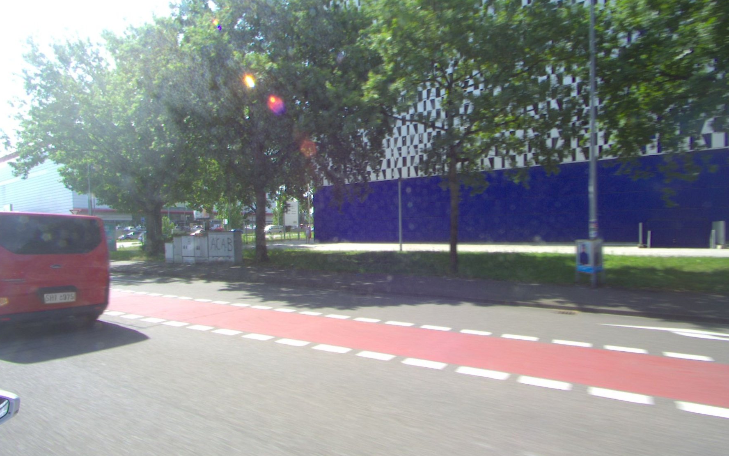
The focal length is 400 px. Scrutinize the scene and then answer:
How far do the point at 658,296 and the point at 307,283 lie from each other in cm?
971

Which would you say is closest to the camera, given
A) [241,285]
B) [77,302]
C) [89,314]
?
[77,302]

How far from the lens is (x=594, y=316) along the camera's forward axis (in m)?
8.03

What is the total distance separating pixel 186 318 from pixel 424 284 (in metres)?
6.98

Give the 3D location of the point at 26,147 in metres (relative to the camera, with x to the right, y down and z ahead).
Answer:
(-18.99, -4.34, 23.41)

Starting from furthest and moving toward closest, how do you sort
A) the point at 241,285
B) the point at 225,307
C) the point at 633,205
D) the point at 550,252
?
the point at 633,205
the point at 550,252
the point at 241,285
the point at 225,307

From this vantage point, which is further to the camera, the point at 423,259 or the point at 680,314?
the point at 423,259

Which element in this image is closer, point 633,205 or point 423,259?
point 423,259

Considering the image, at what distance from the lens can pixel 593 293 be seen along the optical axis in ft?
33.1

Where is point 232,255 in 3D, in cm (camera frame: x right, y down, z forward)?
(-645, 130, 1991)

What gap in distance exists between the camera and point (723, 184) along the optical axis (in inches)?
805

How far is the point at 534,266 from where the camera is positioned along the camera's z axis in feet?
48.9

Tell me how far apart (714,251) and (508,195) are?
447 inches

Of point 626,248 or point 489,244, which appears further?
point 489,244

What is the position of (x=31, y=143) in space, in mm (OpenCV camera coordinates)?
(-18884, -4611, 23592)

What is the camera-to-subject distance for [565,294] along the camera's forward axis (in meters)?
10.0

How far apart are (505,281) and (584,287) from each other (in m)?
2.29

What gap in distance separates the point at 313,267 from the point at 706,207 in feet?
68.1

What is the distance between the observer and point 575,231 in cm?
2438

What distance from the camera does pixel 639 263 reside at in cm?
1453

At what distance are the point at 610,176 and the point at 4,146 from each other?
1338 inches

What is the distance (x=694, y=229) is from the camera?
2112 cm

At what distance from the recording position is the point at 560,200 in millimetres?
24862
